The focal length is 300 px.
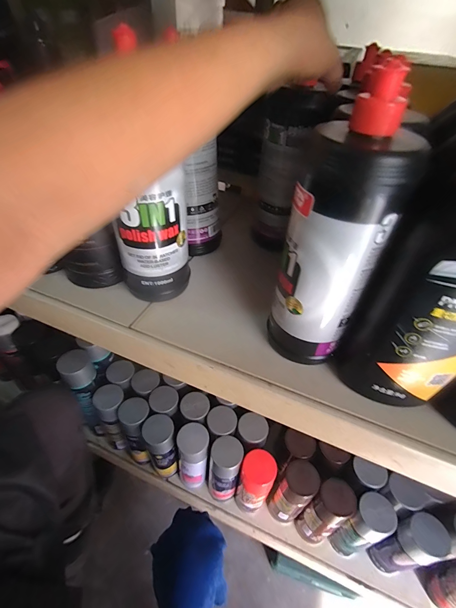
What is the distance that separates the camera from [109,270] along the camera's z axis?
370 millimetres

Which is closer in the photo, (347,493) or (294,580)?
(347,493)

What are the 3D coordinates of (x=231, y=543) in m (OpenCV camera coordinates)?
(0.010, 0.614, 0.770)

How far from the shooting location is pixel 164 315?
356 millimetres

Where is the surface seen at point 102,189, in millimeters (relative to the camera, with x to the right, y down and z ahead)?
(-70, -64, 167)

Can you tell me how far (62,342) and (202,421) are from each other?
362 mm

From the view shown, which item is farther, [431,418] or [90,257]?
[90,257]

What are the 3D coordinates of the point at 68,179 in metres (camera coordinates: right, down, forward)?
(-0.078, -0.061, 0.147)

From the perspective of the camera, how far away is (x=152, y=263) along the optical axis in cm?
32.2

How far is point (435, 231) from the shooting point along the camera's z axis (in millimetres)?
192

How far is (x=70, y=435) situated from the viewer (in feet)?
1.844

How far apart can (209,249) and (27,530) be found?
496 millimetres

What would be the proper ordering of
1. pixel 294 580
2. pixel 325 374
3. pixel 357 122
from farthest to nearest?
pixel 294 580
pixel 325 374
pixel 357 122

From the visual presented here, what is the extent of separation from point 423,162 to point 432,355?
0.139 m

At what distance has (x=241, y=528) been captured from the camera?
2.148 ft

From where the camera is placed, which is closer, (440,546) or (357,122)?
(357,122)

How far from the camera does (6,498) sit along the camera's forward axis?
441 mm

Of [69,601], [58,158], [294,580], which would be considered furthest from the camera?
[294,580]

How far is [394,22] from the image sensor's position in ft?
4.908

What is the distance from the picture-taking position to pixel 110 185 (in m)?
0.169

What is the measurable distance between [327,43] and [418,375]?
0.277 m

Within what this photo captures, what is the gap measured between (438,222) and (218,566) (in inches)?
17.54

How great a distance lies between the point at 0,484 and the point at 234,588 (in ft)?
2.060
